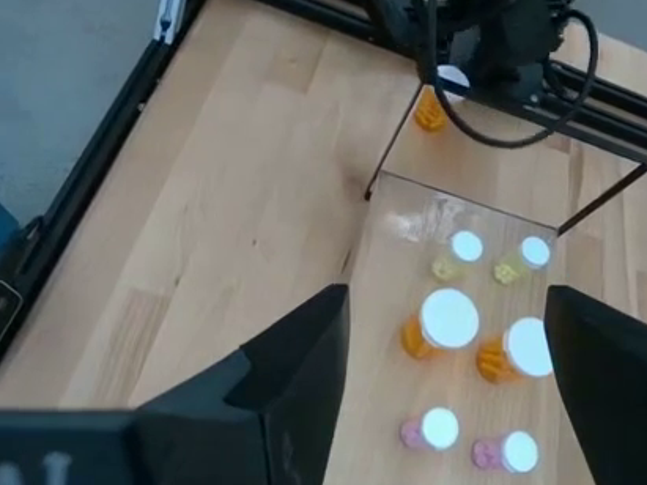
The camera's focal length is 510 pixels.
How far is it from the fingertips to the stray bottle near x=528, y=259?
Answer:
About 33.2 cm.
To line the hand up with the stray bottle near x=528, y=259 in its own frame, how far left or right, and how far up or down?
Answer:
Right by 10.0 cm, down by 11.8 cm.
